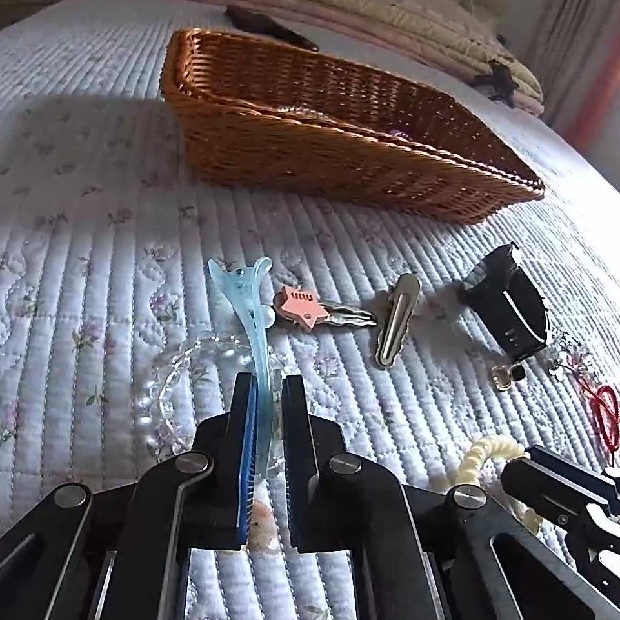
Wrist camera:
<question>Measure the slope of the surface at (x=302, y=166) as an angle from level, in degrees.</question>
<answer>63 degrees.</answer>
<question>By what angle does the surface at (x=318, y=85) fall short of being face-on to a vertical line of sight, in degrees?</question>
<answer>69 degrees.</answer>
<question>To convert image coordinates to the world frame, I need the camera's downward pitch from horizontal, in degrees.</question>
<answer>45 degrees.</answer>
